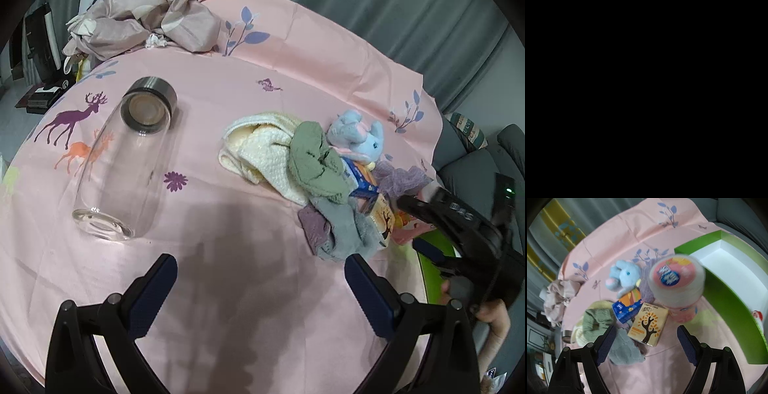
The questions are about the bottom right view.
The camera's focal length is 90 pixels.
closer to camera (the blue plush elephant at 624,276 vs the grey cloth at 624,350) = grey cloth
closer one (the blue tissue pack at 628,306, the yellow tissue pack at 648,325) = yellow tissue pack
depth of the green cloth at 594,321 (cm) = 18.9
